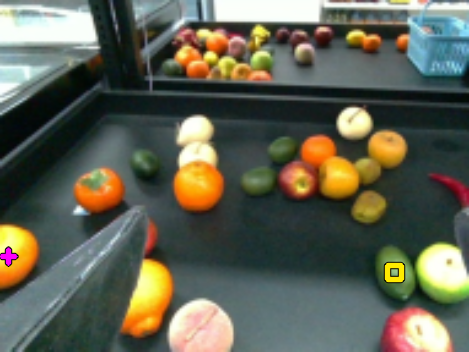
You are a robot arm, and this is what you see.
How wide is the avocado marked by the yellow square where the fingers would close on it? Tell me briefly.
Just about 56 mm.
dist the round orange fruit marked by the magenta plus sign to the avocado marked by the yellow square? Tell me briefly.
Roughly 582 mm in a straight line.
